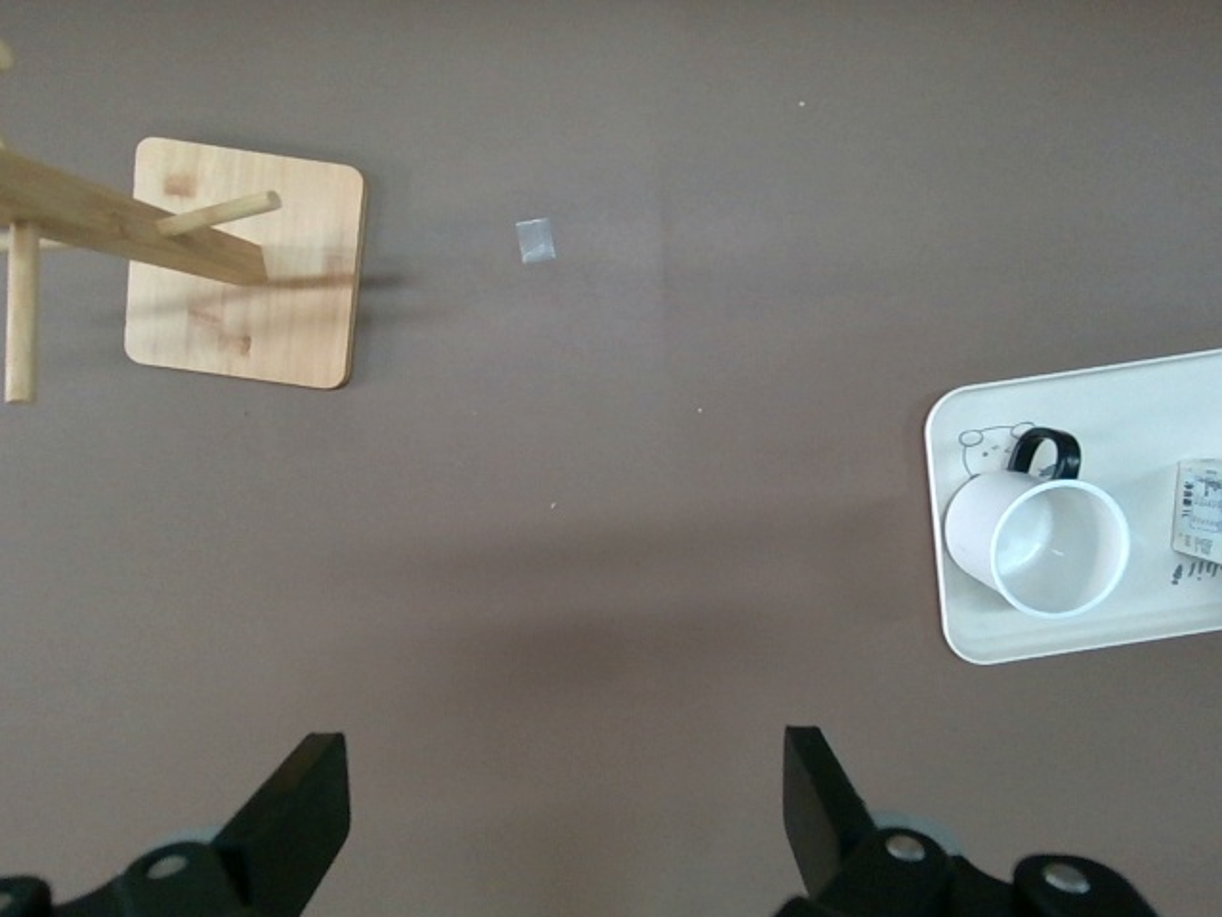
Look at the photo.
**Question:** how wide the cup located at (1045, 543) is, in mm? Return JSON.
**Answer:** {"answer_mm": 100}

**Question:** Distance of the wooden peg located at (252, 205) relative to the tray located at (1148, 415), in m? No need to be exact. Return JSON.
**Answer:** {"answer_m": 0.64}

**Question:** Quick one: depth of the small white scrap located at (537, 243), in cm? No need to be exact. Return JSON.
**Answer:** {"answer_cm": 55}

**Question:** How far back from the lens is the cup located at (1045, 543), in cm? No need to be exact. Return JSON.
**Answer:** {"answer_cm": 58}

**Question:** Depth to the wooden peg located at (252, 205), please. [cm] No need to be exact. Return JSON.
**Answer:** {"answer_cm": 38}

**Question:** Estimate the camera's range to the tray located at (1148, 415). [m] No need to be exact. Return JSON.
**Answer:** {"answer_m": 0.57}

